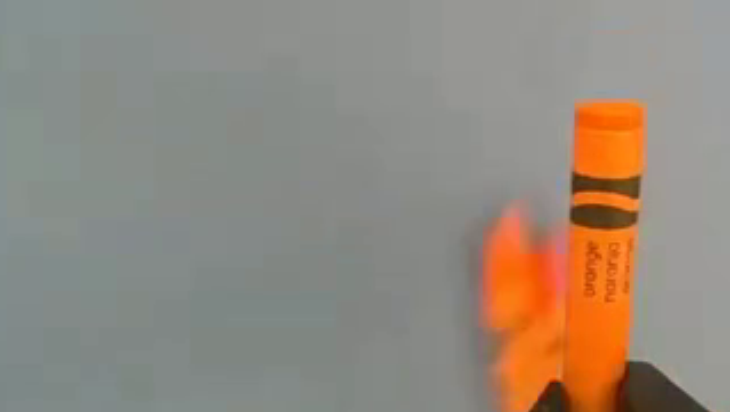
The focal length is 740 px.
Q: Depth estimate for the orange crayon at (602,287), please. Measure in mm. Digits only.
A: 87
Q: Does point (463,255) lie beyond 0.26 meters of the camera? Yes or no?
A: No
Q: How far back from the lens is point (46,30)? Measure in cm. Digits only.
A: 13.6
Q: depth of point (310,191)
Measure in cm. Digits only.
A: 14.2
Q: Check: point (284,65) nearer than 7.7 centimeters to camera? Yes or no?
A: No
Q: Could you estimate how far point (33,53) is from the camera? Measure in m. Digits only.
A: 0.135
